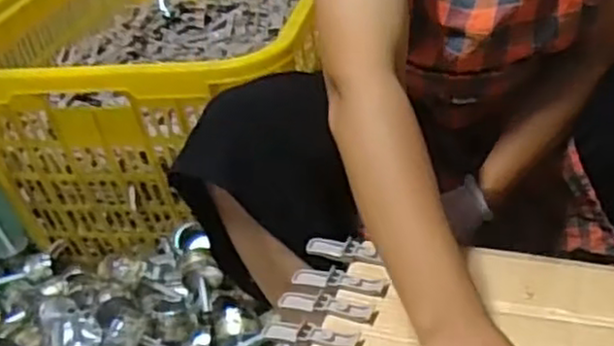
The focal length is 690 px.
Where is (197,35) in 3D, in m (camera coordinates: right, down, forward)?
(-0.237, -0.299, 1.593)

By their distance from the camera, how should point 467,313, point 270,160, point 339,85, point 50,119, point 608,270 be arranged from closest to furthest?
1. point 467,313
2. point 339,85
3. point 608,270
4. point 270,160
5. point 50,119

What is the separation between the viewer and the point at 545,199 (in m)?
0.841

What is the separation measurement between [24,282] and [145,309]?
31.0 cm

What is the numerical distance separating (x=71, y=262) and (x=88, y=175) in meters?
0.197

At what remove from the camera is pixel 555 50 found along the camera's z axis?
0.699 m

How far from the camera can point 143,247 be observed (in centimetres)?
118.5

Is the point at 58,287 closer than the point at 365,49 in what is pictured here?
No

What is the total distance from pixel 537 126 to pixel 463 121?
8.2 centimetres

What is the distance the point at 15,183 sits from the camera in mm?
1163

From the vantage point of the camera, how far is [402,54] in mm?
593

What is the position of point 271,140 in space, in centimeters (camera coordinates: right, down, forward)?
(-3.7, -3.4, 75.4)

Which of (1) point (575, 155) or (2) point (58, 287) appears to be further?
(2) point (58, 287)

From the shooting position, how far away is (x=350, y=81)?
1.871 feet

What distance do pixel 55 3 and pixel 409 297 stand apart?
115.2cm

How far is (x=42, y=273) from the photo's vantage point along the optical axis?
121.4 cm

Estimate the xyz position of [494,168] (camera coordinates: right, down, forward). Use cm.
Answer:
(21.1, -0.5, 77.1)

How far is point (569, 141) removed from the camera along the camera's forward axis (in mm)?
773

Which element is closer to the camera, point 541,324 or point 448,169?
point 541,324

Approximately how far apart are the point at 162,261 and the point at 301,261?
0.434m

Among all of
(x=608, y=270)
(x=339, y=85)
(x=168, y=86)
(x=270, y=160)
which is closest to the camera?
(x=339, y=85)

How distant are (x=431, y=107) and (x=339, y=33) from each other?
0.231 meters

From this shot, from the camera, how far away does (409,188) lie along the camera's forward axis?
528mm
